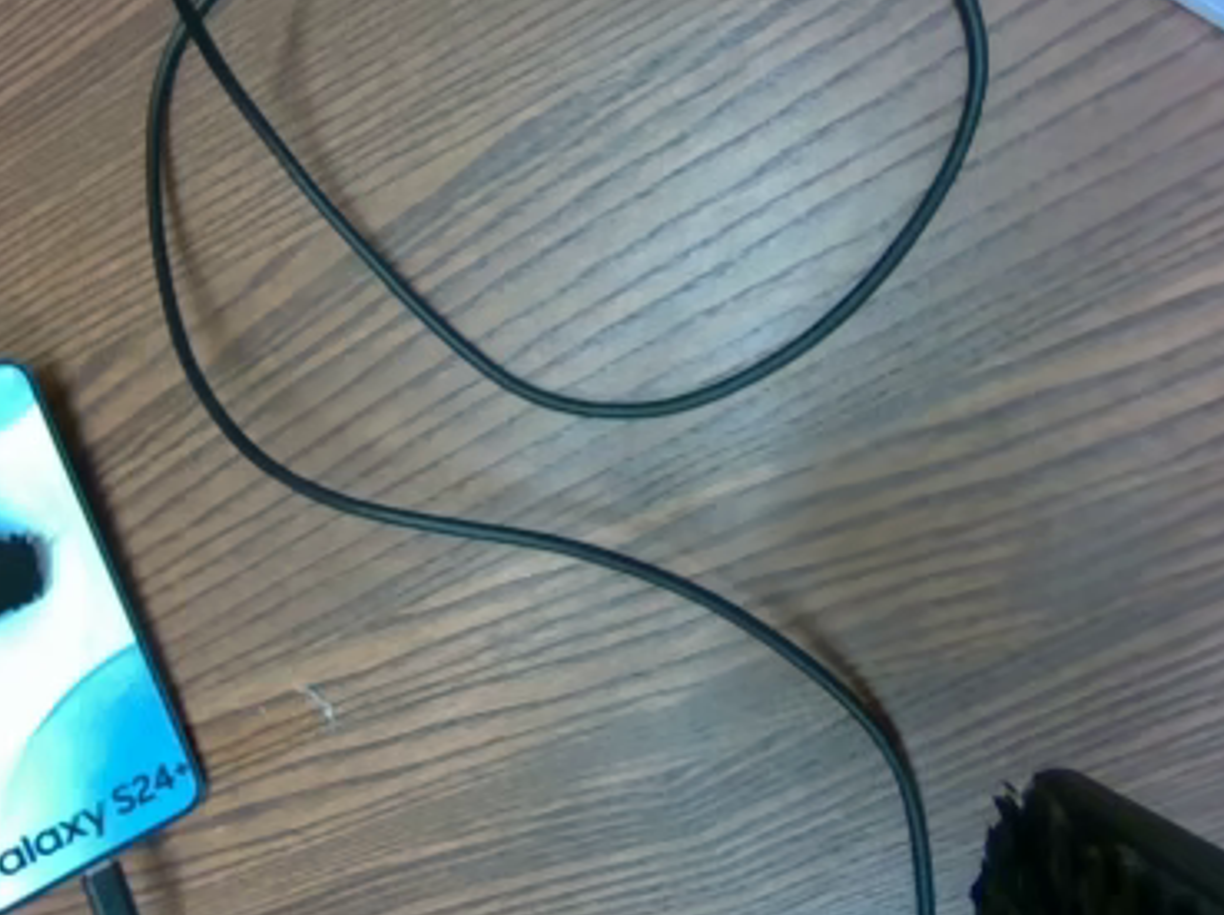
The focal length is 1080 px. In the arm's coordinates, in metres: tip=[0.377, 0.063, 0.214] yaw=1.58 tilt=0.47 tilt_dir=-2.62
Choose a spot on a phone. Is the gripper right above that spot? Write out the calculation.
Phone: pixel (74, 774)
Spot straight below the gripper: (686, 533)
Gap right in the image ≈ -0.192 m
Gap up in the image ≈ -0.083 m
Image right, in the arm's axes = (cos(yaw), sin(yaw)) = (cos(1.58), sin(1.58)) = (-0.009, 1.000)
Image up, in the arm's axes = (-sin(yaw), cos(yaw)) = (-1.000, -0.009)
Move = gap right * image right + gap up * image up = -0.192 * (-0.009, 1.000) + (-0.083) * (-1.000, -0.009) = (0.085, -0.191) m
New position = tip + move = (0.377, 0.063) + (0.085, -0.191) = (0.462, -0.128) m
Length of the move = sqrt(0.085^2 + (-0.191)^2) = 0.209 m
Lined up (within 0.02 m)? 0.209 >= 0.02, so no
